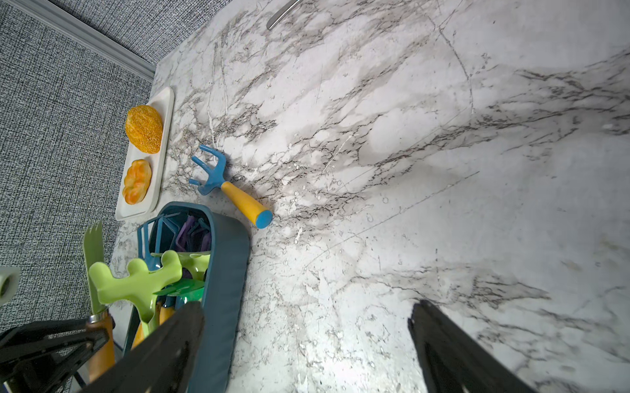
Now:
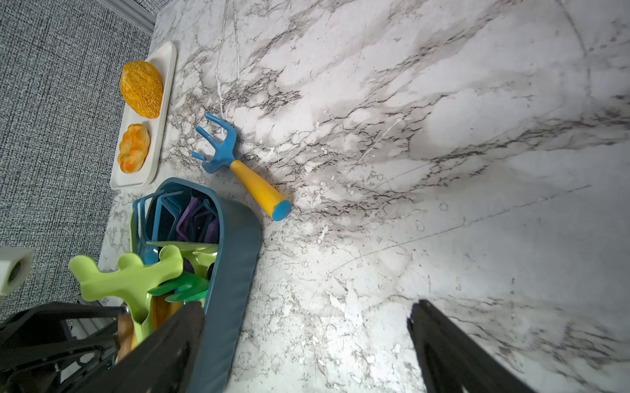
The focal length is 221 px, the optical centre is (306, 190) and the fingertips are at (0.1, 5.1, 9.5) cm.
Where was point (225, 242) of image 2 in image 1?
[216, 248]
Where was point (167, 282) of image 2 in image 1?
[169, 286]
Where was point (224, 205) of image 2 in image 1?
[216, 217]
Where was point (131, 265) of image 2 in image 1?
[138, 271]
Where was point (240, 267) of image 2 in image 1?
[230, 270]
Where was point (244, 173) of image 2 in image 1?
[233, 191]
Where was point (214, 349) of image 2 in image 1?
[212, 348]
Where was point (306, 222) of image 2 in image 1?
[285, 227]
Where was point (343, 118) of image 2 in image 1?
[309, 139]
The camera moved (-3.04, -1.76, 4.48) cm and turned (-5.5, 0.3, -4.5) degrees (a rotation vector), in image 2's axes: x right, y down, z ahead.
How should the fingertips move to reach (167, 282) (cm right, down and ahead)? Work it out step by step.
In image 1: (169, 286)
Lens distortion: small
With the camera's turn undone = (169, 286) rotated by (5.5, -0.3, 4.5) degrees = (166, 251)
Disparity in y = 251 − 282 = -31 px
Pixels from centre = 251 − 190 = 61 px
Depth = (focal length × move down − pixels from centre × move ahead) / disparity = (221 × (-1.76) − 61 × 4.48) / (-31) = (-388.96 − 273.28) / (-31) = -662.24 / (-31) = 21.4 cm
Right of the camera ≈ -13.5 cm
Down from the camera ≈ 8.3 cm
Offset = (right, down, depth) − fingertips = (-13.5, 8.3, 21.4) − (0.1, 5.1, 9.5) = (-13.6, 3.2, 11.9) cm
Between the fingers? no
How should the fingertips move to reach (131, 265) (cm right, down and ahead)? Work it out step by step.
In image 1: (138, 271)
Lens distortion: small
With the camera's turn undone = (138, 271) rotated by (5.5, -0.3, 4.5) degrees = (136, 235)
Disparity in y = 235 − 265 = -30 px
Pixels from centre = 235 − 190 = 45 px
Depth = (focal length × move down − pixels from centre × move ahead) / disparity = (221 × (-1.76) − 45 × 4.48) / (-30) = (-388.96 − 201.6) / (-30) = -590.56 / (-30) = 19.7 cm
Right of the camera ≈ -15.6 cm
Down from the camera ≈ 6.2 cm
Offset = (right, down, depth) − fingertips = (-15.6, 6.2, 19.7) − (0.1, 5.1, 9.5) = (-15.7, 1.1, 10.2) cm
Between the fingers? no
